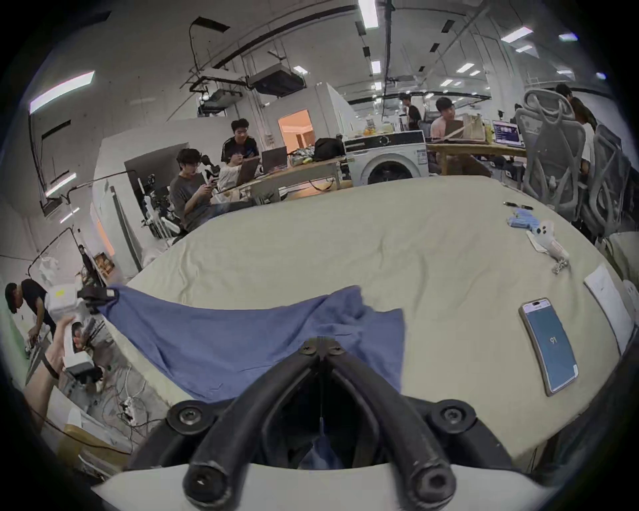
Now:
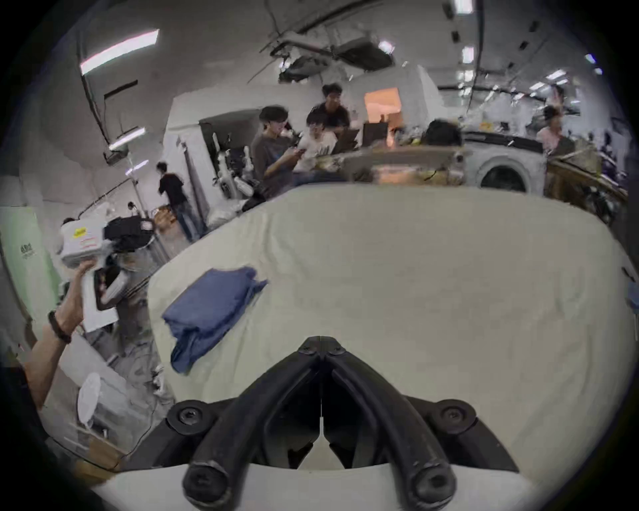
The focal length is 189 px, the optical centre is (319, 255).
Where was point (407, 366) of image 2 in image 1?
[246, 301]
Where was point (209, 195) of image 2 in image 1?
[140, 236]
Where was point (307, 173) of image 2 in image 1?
[221, 204]
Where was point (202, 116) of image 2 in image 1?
[127, 157]
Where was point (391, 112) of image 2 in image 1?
[307, 131]
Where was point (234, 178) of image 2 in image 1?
[161, 217]
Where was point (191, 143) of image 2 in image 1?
[119, 187]
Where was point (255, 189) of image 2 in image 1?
[181, 226]
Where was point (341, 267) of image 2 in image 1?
[225, 264]
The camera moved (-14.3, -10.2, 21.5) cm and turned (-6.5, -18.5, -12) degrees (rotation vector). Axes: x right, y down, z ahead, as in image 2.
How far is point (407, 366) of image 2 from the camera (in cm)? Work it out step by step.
Same point in image 1: (246, 301)
Lens distortion: too large to triangulate
Depth ≈ 18.6 cm
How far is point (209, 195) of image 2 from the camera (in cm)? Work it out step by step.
Same point in image 1: (140, 236)
Lens distortion: too large to triangulate
Depth ≈ 336.5 cm
